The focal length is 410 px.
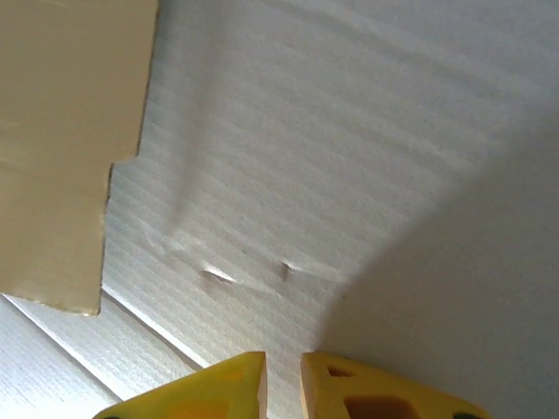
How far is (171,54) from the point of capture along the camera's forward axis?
0.083 meters

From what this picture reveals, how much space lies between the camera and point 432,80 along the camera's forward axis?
0.200 feet

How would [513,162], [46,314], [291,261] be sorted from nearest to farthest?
[513,162] < [291,261] < [46,314]

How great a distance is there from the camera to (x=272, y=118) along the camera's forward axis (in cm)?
7.6

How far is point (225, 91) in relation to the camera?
0.079m

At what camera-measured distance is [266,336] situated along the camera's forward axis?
9.5 cm

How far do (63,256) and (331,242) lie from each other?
8.2cm

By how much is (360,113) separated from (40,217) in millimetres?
92

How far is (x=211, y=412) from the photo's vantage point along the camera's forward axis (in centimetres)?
7.0

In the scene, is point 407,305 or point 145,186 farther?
point 145,186

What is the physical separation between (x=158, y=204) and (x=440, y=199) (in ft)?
0.209

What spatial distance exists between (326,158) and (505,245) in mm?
32

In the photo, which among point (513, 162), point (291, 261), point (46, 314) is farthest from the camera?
point (46, 314)

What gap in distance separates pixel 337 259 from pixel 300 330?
0.021 metres

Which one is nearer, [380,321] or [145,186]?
[380,321]

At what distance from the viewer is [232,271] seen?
94 millimetres

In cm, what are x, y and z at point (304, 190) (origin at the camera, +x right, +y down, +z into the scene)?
(0.5, -0.4, 7.8)

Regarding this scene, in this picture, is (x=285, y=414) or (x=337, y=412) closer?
(x=337, y=412)

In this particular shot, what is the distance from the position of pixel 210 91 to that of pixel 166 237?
3.9 cm

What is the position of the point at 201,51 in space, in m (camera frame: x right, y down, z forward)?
(-0.015, -0.030, 0.079)

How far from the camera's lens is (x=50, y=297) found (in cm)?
12.6

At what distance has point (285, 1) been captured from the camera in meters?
0.068

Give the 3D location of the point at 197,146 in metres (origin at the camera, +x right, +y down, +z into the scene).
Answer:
(-0.017, -0.013, 0.087)
